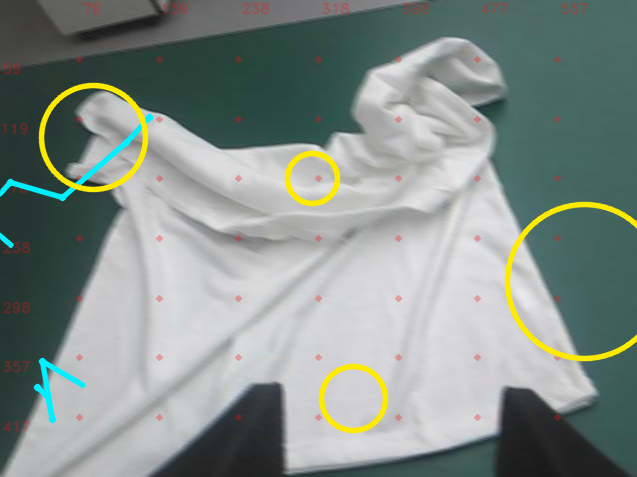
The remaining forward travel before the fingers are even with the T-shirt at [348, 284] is 38 centimeters.
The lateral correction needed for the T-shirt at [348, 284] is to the left.
